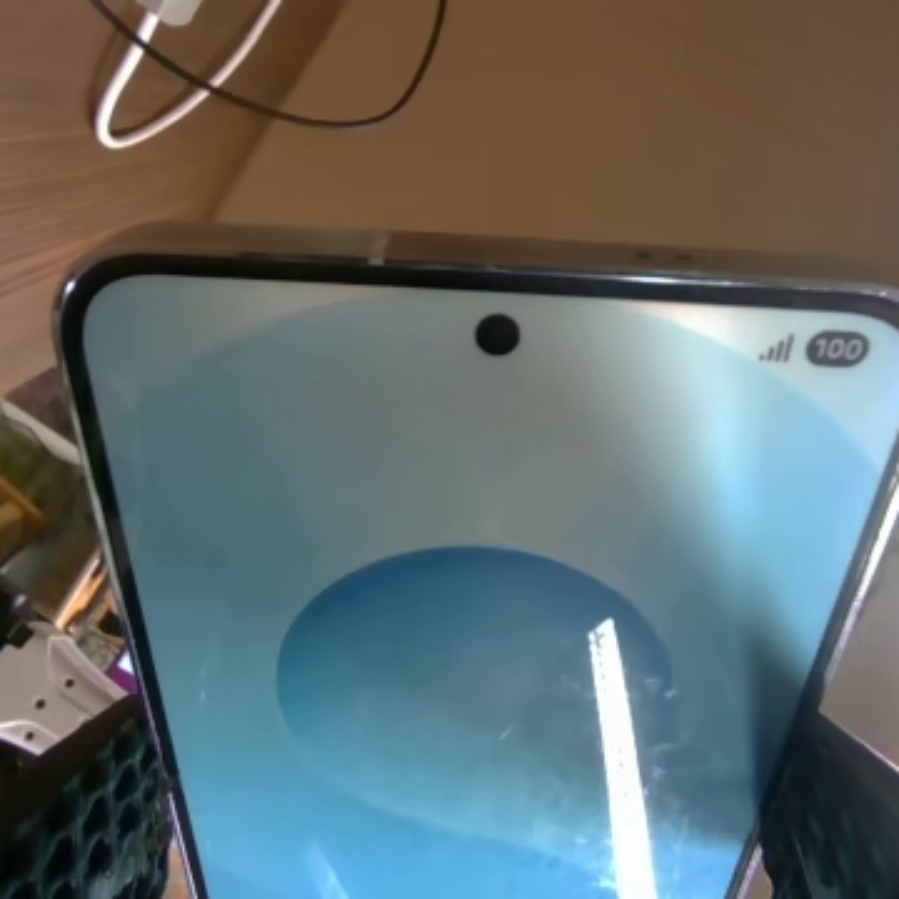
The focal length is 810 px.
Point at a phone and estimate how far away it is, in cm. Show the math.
Pixel: (503, 470)
Endpoints: (111, 563), (872, 563)
Span in pixels = 872 - 111 = 761 px
True span: about 7.3 cm
Depth = focal length * true span / span in pixels = 810 * 7.3 / 761 = 7.8 cm
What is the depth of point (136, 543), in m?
0.076
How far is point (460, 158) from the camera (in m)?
0.832
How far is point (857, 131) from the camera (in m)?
0.782
